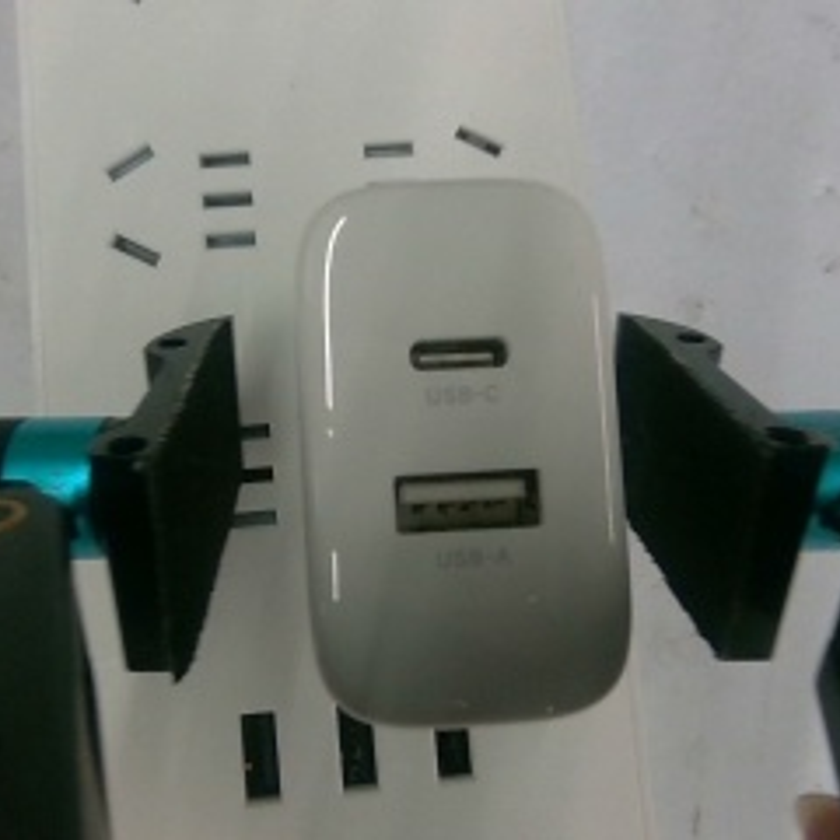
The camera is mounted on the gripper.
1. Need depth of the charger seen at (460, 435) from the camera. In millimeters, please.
76 mm
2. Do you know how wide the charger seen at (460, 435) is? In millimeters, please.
32 mm
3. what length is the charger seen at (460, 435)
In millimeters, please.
54 mm
